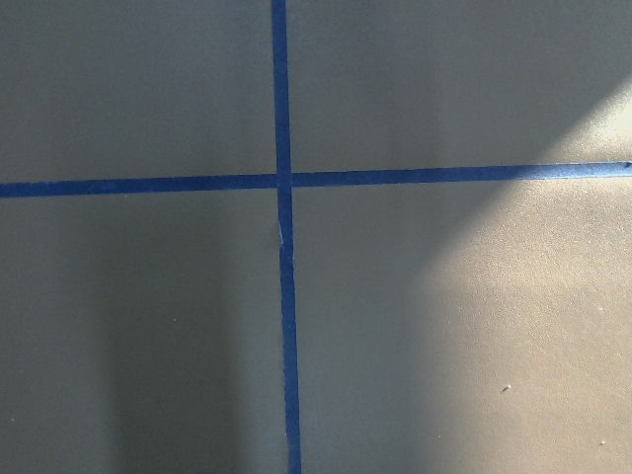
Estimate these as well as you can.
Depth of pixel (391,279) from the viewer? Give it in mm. approx. 371 mm
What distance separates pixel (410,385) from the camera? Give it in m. approx. 0.378 m
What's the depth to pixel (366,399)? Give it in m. approx. 0.378 m
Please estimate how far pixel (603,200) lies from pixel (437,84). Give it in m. approx. 0.168 m
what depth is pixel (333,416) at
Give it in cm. approx. 37.8 cm
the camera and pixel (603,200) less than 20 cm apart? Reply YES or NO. NO
